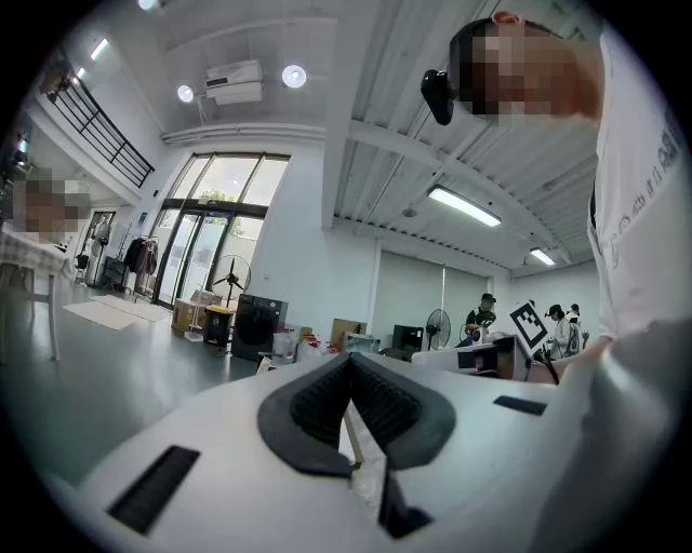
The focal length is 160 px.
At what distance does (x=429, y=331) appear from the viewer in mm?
2759

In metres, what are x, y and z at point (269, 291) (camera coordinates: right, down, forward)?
(-1.365, 0.289, 2.730)

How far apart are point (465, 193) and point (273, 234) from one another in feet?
10.608

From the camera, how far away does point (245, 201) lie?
3269mm

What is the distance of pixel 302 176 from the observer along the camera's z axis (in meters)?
3.221

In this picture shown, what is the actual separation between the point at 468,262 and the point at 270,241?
453.3 centimetres

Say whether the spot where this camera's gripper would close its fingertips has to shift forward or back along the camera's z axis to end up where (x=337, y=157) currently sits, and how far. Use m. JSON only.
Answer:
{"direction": "forward", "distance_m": 1.363}

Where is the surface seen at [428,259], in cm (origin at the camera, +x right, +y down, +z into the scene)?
(182.8, -33.8, 342.9)

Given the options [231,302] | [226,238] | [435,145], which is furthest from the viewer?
[226,238]

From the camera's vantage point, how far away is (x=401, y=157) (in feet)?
5.147

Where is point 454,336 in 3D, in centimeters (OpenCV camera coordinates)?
(251.0, 144.2, 328.3)

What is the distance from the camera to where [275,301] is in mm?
1984

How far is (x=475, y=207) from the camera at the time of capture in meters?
1.589

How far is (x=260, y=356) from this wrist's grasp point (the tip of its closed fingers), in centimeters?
64.2

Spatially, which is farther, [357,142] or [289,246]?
[289,246]

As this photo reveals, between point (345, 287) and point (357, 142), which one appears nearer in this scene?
point (357, 142)

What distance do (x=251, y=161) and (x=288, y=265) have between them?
130.01 inches

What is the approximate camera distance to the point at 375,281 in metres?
3.049

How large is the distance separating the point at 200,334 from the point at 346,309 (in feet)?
7.963

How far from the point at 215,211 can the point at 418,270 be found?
4841 millimetres

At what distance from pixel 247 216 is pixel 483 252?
18.342 ft

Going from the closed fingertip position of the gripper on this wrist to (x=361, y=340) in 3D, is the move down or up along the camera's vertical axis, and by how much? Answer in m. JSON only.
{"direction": "down", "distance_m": 0.933}

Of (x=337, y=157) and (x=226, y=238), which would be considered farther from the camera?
(x=226, y=238)

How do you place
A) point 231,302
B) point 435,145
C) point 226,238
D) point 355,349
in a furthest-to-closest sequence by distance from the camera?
point 226,238, point 231,302, point 355,349, point 435,145

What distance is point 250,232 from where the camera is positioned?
10.289 feet

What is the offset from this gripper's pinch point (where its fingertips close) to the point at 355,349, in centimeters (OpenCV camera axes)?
(11.4, 105.3, 218.2)

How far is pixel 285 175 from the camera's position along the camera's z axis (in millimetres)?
3183
